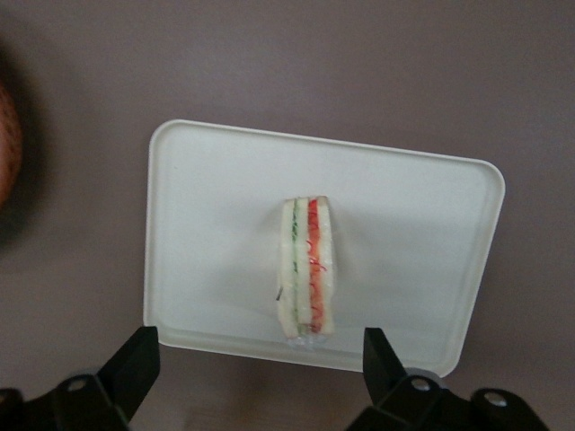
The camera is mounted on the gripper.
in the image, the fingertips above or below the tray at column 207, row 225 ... below
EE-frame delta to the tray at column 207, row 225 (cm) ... left 8.0, up 0.7, forward 23.6
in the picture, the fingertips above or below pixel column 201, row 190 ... below
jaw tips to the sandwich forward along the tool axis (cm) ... 16.4
